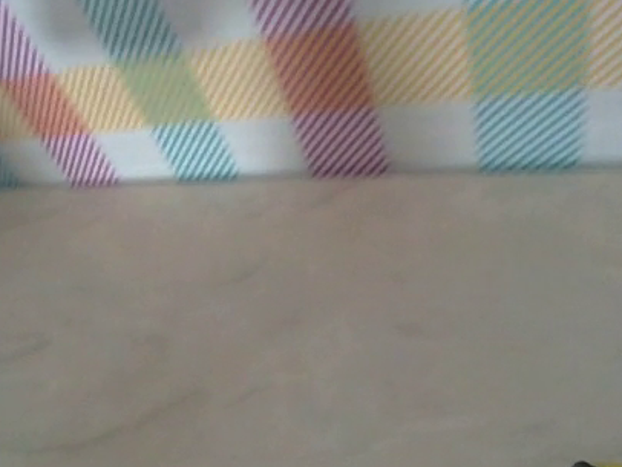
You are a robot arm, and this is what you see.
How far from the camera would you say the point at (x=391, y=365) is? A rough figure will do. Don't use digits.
Four hundred eighty-one millimetres.
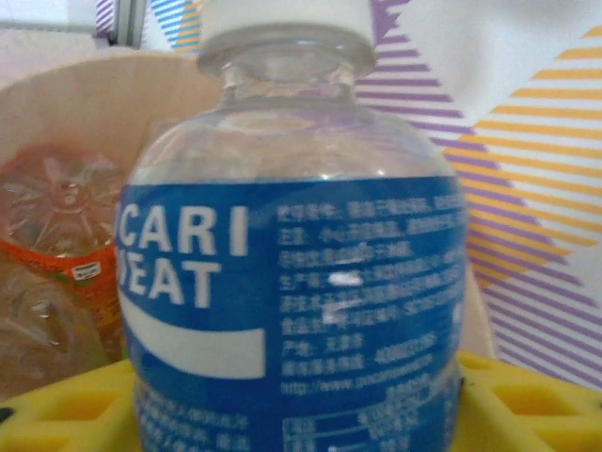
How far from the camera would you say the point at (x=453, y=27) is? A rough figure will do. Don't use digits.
Two hundred twelve millimetres.
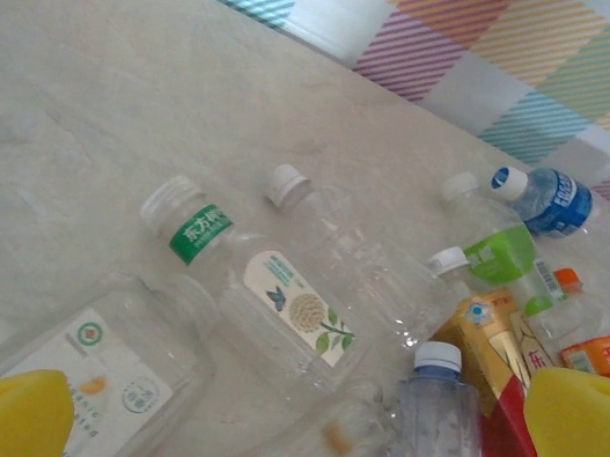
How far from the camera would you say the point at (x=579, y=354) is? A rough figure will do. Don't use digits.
Four hundred one millimetres.
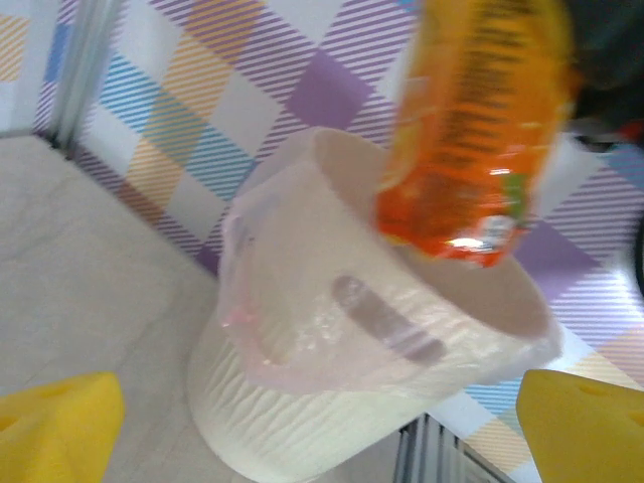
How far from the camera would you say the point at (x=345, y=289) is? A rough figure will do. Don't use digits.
Two hundred fifty-two millimetres.
